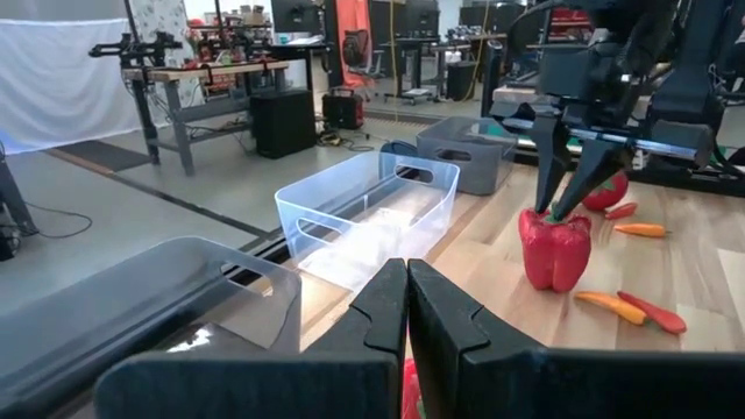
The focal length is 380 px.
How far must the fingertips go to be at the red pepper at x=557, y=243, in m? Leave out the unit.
0.267
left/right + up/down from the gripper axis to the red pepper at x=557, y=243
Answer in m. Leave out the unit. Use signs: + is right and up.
0.149, -0.083
